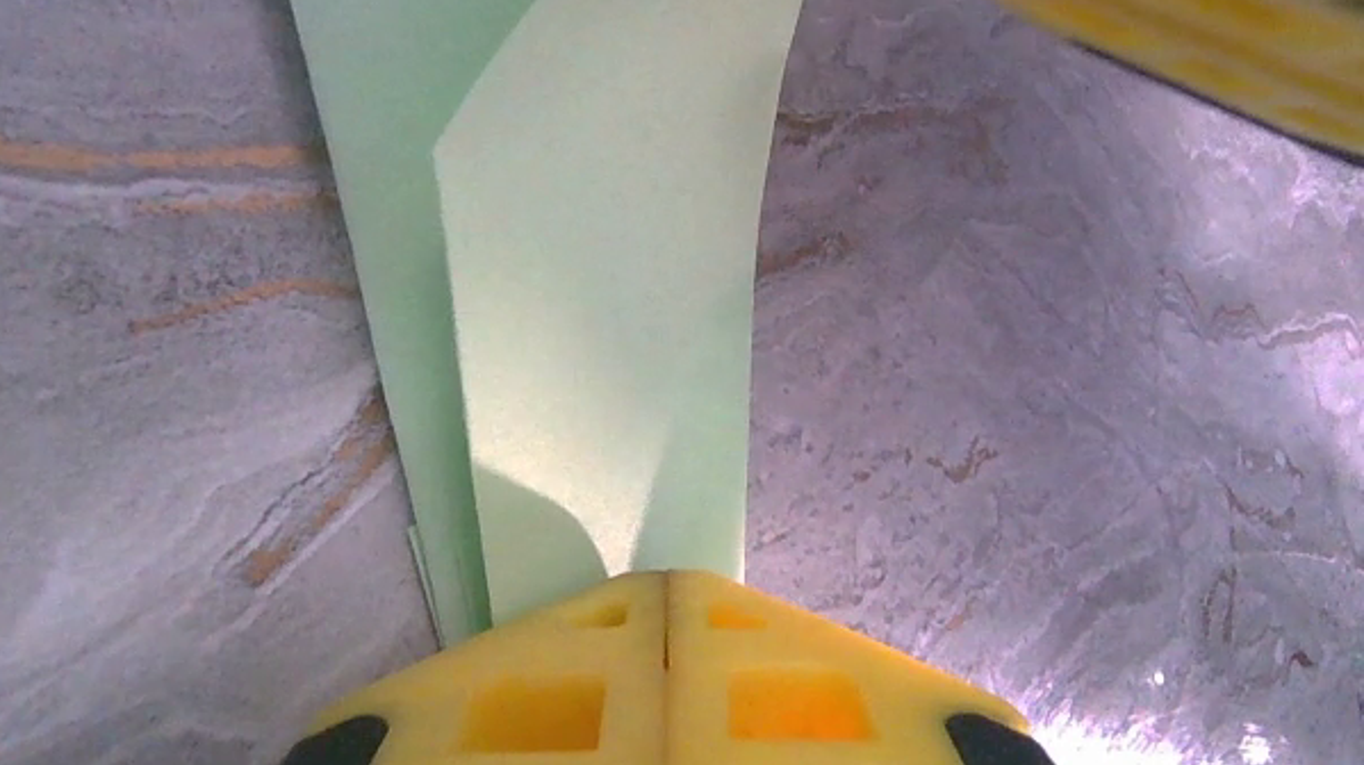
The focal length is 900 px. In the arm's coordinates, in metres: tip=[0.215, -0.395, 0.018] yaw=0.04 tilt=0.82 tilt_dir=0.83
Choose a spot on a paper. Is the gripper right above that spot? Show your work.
Paper: at (590, 83)
Going straight down, the gripper lands at: (637, 616)
Offset right in the picture ≈ -0.009 m
Offset up in the picture ≈ 0.056 m
Picture right, in the arm's axes = (cos(yaw), sin(yaw)) = (cos(0.04), sin(0.04)) = (0.999, 0.040)
Picture up, in the arm's axes = (-sin(yaw), cos(yaw)) = (-0.040, 0.999)
Move = offset right · picture right + offset up · picture up = -0.009 · (0.999, 0.040) + 0.056 · (-0.040, 0.999) = (-0.011, 0.056) m
Target = tip + move = (0.215, -0.395) + (-0.011, 0.056) = (0.204, -0.339) m
Distance to move = √((-0.011)² + 0.056²) = 0.057 m
Lined up (within 0.02 m)? 0.057 ≥ 0.02, so no
